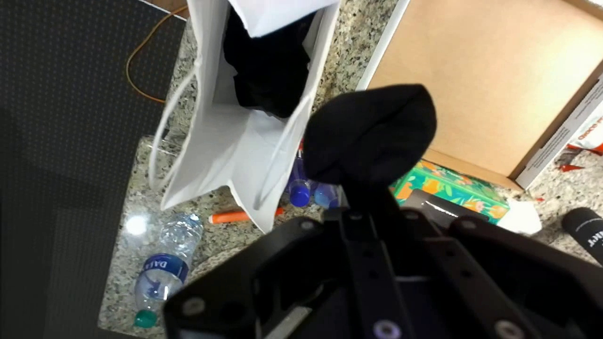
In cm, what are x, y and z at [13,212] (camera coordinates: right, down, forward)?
(-149.3, 21.7, 178.2)

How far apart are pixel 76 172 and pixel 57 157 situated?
4.04 inches

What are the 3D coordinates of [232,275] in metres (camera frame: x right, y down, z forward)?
(-0.020, 0.029, 0.095)

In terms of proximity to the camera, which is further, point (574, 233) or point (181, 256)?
point (574, 233)

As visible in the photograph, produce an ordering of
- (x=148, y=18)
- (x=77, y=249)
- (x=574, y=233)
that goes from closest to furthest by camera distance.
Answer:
(x=574, y=233) < (x=148, y=18) < (x=77, y=249)

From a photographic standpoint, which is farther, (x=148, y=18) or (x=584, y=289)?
(x=148, y=18)

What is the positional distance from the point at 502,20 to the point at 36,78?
1.686 m

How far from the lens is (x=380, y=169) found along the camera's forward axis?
5.30 inches

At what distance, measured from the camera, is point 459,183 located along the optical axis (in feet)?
2.108

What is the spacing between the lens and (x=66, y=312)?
2.175m

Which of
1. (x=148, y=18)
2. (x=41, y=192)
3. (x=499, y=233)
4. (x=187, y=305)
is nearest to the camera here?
(x=187, y=305)

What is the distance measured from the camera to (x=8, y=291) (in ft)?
6.809

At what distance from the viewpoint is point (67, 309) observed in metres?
2.159

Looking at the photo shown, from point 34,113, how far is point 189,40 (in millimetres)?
1364

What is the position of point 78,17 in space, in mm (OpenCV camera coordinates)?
(-861, -585, 1324)

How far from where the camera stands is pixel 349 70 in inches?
23.85

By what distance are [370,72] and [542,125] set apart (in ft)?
1.197

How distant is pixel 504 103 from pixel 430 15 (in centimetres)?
22.4

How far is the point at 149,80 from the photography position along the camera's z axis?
1.440m

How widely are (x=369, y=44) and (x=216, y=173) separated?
14.59 inches

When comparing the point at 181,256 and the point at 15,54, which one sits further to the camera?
the point at 15,54

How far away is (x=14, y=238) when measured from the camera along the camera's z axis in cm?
186.9

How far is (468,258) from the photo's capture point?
0.095 m
